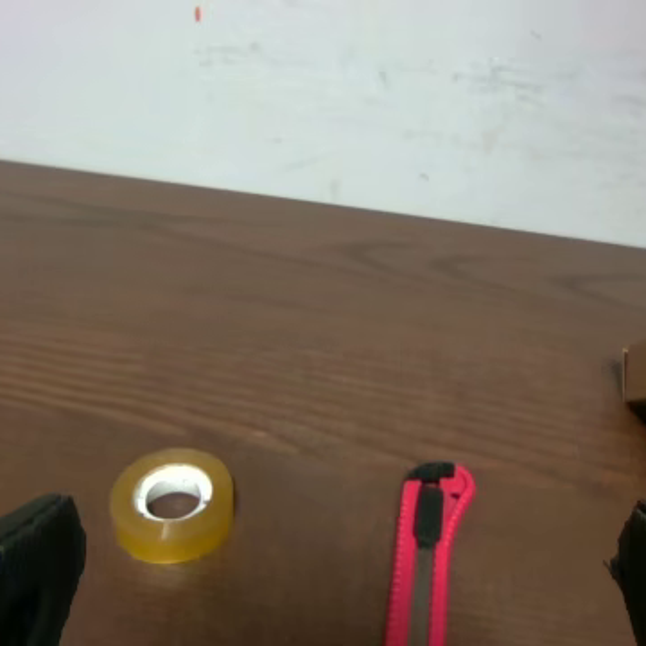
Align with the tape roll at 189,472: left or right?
The answer is left.
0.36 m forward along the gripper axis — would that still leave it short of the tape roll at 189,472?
no
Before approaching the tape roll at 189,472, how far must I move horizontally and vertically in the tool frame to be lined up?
You'd move 0.078 m to the left and 0.121 m down.
